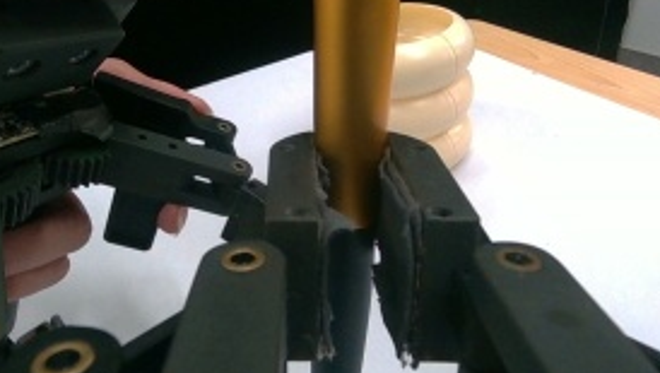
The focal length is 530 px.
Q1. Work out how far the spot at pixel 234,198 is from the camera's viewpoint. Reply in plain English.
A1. The camera is 0.180 m from the spot at pixel 234,198.

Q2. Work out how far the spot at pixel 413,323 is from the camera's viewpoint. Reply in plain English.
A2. The camera is 0.080 m from the spot at pixel 413,323.

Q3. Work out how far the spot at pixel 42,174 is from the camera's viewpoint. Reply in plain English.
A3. The camera is 0.161 m from the spot at pixel 42,174.

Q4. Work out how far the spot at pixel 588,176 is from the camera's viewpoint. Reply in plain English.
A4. The camera is 0.345 m from the spot at pixel 588,176.

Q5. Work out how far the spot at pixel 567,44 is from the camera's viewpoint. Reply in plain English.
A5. The camera is 1.439 m from the spot at pixel 567,44.

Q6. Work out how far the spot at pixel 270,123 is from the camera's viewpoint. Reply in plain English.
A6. The camera is 0.447 m from the spot at pixel 270,123.

